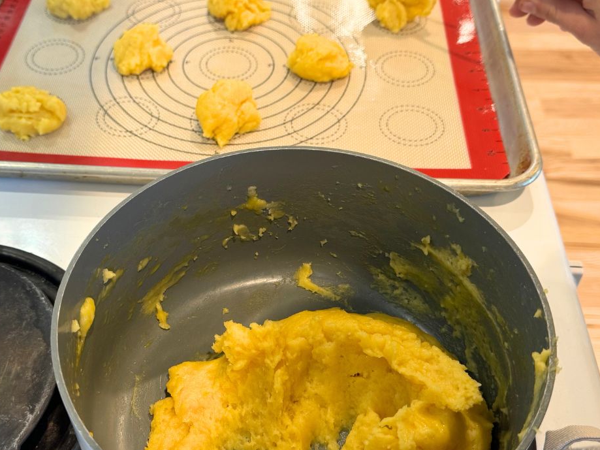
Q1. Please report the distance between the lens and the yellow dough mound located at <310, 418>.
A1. 48.5 cm

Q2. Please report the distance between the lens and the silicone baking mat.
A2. 60.4 cm

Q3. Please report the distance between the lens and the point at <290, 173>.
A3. 48.7 cm

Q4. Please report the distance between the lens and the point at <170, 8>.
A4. 68.2 cm

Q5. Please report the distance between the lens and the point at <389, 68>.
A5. 63.2 cm

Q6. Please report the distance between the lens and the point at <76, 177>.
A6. 54.5 cm

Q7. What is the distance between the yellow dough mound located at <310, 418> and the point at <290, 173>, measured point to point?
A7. 14.0 cm

